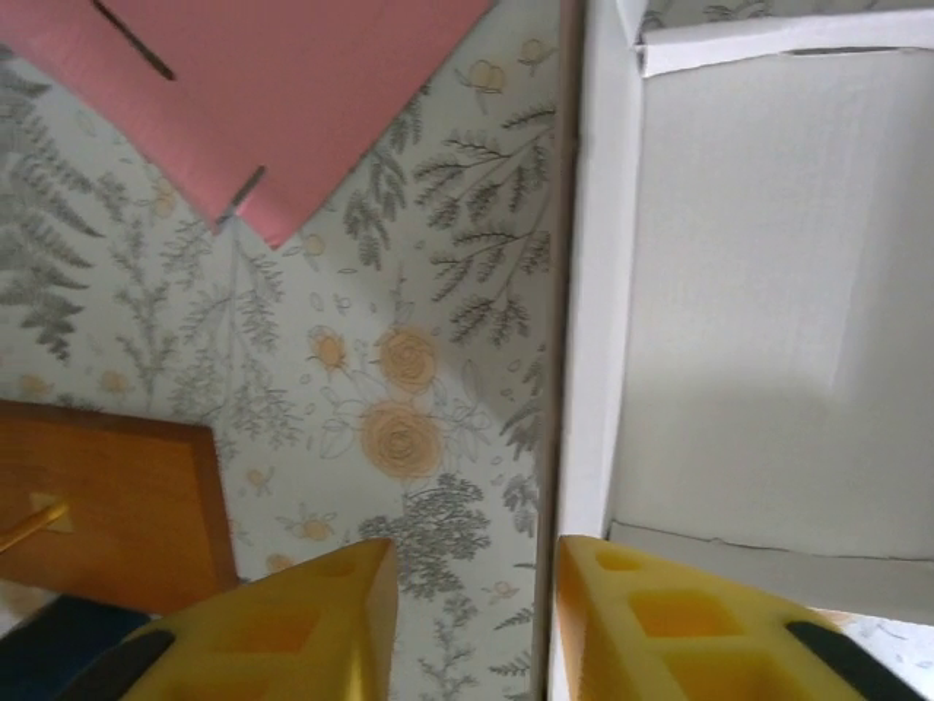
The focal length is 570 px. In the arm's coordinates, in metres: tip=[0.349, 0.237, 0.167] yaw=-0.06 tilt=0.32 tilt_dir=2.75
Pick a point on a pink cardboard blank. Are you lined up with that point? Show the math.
Pink cardboard blank: at (286, 86)
Where the gripper would land: (586, 319)
Gap right in the image: about -0.112 m
Gap up in the image: about 0.089 m
Image right, in the arm's axes = (cos(yaw), sin(yaw)) = (cos(-0.06), sin(-0.06)) = (0.998, -0.060)
Image up, in the arm's axes = (-sin(yaw), cos(yaw)) = (0.060, 0.998)
Move = gap right * image right + gap up * image up = -0.112 * (0.998, -0.060) + 0.089 * (0.060, 0.998) = (-0.106, 0.096) m
New position = tip + move = (0.349, 0.237) + (-0.106, 0.096) = (0.243, 0.333) m
Length of the move = sqrt((-0.106)^2 + 0.096^2) = 0.143 m
Lined up (within 0.02 m)? 0.143 >= 0.02, so no
